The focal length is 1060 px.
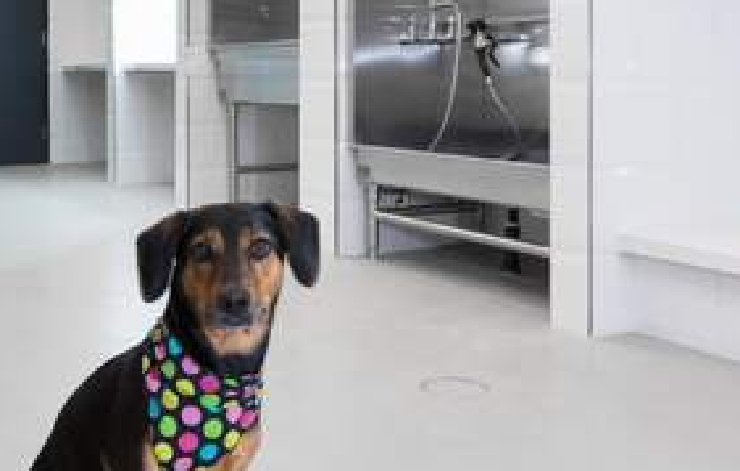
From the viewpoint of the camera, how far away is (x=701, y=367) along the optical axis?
2.94 metres

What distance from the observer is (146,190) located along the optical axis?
6.95 meters

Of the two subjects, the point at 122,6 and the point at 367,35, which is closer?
the point at 367,35

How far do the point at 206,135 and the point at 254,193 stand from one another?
433 millimetres

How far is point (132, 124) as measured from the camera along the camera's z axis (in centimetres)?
722

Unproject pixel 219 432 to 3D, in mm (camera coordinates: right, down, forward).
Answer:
(-172, 223, 1210)

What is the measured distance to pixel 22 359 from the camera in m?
2.82

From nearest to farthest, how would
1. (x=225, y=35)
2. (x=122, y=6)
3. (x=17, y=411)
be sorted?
(x=17, y=411)
(x=225, y=35)
(x=122, y=6)

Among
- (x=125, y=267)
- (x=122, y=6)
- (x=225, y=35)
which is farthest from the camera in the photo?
(x=122, y=6)

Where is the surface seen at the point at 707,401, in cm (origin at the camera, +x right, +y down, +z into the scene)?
(78, 38, 264)

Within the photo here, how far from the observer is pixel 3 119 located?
8433 mm

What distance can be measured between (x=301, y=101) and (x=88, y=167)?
14.5 feet

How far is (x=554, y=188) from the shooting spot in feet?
10.8

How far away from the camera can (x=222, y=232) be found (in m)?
1.15

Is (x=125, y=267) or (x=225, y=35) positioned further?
(x=225, y=35)

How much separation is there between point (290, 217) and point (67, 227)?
165 inches

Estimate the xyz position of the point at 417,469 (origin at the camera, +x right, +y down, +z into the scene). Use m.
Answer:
(0.09, 0.45, 2.11)

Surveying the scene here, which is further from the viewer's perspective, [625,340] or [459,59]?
[459,59]

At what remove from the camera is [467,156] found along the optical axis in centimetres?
380

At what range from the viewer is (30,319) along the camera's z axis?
327cm

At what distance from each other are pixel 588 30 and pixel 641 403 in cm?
110

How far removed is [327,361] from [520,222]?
4.96 feet

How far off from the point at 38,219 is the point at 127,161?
184 centimetres
